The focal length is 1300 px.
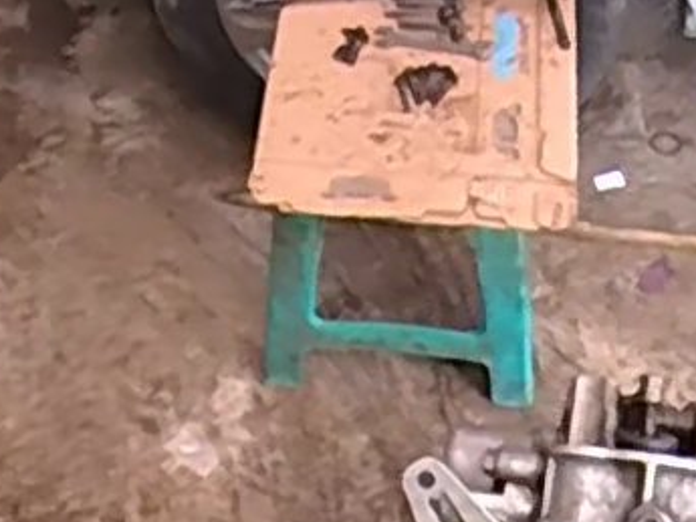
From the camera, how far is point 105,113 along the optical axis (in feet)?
5.77

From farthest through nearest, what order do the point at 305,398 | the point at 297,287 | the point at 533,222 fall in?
the point at 305,398
the point at 297,287
the point at 533,222

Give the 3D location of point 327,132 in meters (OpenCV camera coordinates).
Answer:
(-0.018, -0.118, 1.188)

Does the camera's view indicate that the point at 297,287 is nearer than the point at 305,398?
Yes

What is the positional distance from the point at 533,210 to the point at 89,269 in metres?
0.68

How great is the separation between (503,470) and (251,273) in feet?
3.39

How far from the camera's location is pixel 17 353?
155.4 cm

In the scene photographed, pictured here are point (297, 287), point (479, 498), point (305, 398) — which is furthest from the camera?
point (305, 398)

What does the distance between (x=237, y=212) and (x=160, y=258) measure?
11.3 centimetres

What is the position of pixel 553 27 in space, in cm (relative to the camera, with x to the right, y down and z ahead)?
(19.8, -22.5, 124.3)

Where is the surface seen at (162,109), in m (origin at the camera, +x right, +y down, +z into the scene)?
(-0.251, -0.205, 1.771)

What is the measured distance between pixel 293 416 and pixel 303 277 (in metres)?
0.22

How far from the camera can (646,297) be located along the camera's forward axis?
1614 millimetres

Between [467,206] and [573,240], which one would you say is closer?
[467,206]

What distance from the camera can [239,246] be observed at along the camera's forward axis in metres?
1.66

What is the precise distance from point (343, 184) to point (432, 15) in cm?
21.5

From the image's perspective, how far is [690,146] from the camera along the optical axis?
174.9cm

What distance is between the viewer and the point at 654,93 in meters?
1.78

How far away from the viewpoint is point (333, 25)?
4.092 feet

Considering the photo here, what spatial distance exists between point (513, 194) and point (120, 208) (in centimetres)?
70.2

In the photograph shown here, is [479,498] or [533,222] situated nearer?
[479,498]

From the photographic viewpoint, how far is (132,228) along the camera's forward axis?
5.518 feet

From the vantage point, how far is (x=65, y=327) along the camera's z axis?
1.58m
